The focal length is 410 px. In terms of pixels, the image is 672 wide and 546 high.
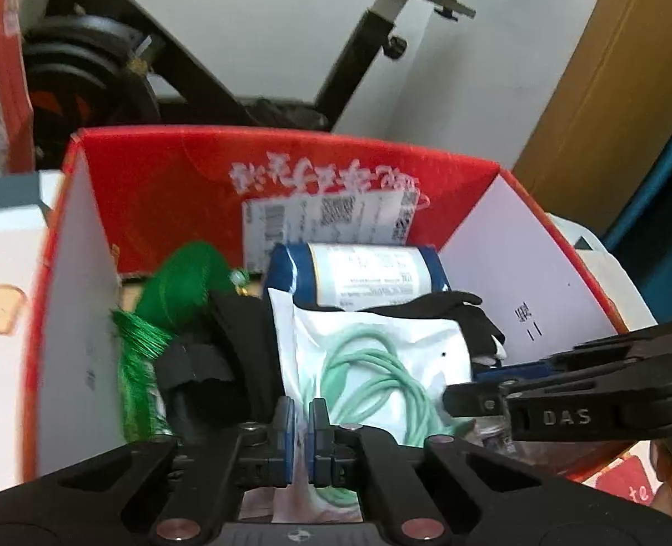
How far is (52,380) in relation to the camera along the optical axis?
11.4 centimetres

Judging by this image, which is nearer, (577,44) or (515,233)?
(515,233)

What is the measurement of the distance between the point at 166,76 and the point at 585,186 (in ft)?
2.737

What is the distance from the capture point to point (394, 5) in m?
0.690

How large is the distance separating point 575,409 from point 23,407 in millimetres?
198

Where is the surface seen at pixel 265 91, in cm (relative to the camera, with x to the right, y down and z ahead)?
(-18.0, -49.0, 102.8)

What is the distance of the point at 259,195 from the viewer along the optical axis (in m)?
0.261

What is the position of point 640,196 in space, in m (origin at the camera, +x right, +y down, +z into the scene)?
(0.678, -0.185, 0.728)

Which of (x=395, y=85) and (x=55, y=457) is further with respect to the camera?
(x=395, y=85)

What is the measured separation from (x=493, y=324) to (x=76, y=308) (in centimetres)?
26.3

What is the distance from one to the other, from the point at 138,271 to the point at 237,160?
10.9 cm

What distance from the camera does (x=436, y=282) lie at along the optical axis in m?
0.301

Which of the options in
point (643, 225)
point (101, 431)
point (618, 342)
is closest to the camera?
point (101, 431)

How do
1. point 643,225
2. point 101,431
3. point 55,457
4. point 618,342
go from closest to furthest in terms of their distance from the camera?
point 55,457
point 101,431
point 618,342
point 643,225

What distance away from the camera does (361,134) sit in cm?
121.9

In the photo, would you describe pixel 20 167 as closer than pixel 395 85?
Yes

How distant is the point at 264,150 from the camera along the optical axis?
0.786ft

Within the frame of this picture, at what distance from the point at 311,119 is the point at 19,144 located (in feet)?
1.656

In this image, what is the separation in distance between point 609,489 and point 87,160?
47.2 cm

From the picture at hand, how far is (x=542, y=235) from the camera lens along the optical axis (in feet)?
0.914

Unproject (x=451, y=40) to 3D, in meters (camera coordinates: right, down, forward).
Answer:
(0.298, -0.585, 0.896)

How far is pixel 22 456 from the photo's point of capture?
83 mm

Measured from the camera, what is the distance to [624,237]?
78.6cm
